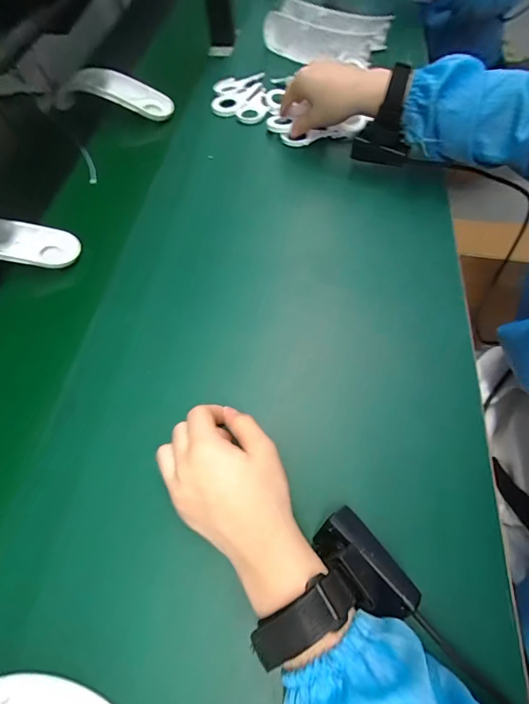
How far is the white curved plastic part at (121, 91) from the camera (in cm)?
56.6
